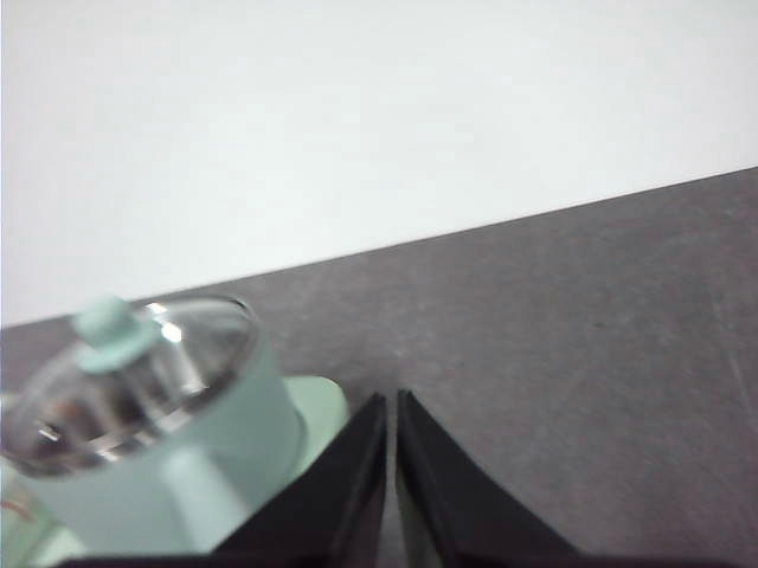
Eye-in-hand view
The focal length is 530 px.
- Compute the lateral displacement of the matt mint-green plastic-looking knob at (116, 336) from the center of the fingertips. (in cm)
- 15.5 cm left
- If I'm looking through this camera, how far away is the matt mint-green plastic-looking knob at (116, 336)? (in cm)
- about 30.5 cm
